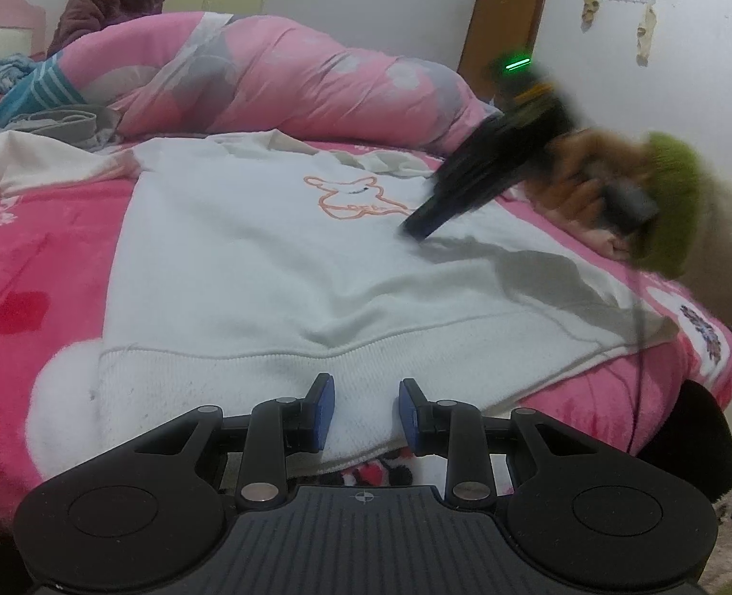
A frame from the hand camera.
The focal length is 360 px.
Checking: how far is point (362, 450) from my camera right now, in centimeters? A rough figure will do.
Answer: 13 cm
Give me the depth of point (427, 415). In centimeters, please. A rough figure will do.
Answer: 10 cm
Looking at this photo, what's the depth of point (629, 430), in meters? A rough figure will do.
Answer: 0.19 m
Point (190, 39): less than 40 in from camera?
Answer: yes
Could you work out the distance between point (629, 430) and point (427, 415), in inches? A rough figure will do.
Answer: 8 in
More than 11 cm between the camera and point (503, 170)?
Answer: yes
